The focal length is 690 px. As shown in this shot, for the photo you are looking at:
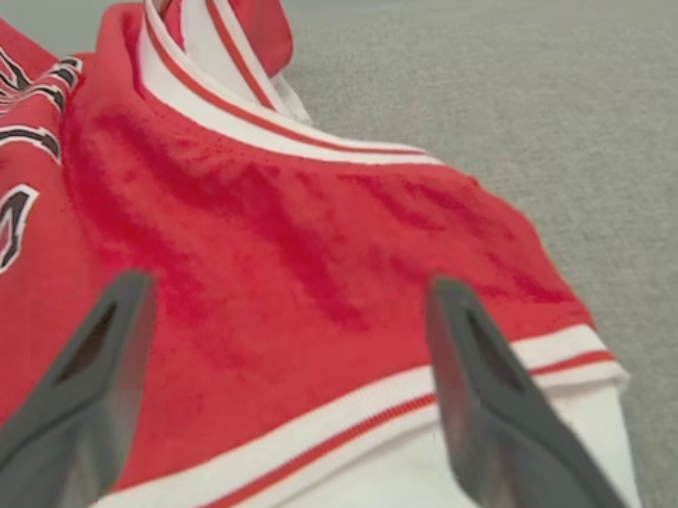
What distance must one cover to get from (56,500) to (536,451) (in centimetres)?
5.2

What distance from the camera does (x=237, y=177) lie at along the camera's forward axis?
0.625ft

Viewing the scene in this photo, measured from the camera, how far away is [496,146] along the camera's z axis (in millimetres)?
245

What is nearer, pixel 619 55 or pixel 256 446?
pixel 256 446

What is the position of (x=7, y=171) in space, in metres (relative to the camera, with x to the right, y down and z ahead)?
(-0.095, -0.024, 0.191)

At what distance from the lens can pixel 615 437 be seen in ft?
0.491

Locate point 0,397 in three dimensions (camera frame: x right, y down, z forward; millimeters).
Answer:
(-80, 34, 158)

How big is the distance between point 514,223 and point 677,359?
0.052 metres

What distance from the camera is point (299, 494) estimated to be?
0.481 feet

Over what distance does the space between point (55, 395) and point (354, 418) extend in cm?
8.8

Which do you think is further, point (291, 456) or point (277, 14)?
point (277, 14)

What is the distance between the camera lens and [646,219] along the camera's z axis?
0.702 feet

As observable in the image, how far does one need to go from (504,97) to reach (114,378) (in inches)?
8.74

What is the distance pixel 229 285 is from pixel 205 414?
0.120 feet

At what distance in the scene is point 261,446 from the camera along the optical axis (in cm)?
15.4

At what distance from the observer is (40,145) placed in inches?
7.69

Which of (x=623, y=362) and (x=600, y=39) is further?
(x=600, y=39)

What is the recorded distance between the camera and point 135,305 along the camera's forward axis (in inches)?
3.71

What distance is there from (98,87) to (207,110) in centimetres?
3.7

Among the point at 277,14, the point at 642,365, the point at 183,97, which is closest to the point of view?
the point at 642,365

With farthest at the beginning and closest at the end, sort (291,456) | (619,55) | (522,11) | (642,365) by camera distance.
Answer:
(522,11), (619,55), (642,365), (291,456)

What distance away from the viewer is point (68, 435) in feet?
0.245

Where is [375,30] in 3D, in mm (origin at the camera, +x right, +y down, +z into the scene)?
(17, -109, 335)
